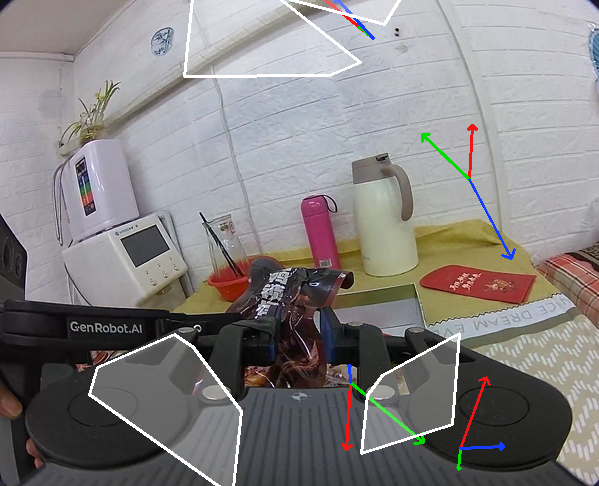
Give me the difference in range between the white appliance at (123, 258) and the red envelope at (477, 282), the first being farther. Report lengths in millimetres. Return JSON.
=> {"estimate_mm": 236}
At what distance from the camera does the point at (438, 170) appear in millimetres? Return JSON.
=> {"estimate_mm": 606}
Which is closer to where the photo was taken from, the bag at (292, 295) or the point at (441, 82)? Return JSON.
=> {"estimate": "bag at (292, 295)"}
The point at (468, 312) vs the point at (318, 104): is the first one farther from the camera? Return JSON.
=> {"estimate": false}
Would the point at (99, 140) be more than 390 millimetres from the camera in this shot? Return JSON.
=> {"estimate": true}
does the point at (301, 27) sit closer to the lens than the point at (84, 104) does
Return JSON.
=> {"estimate": true}
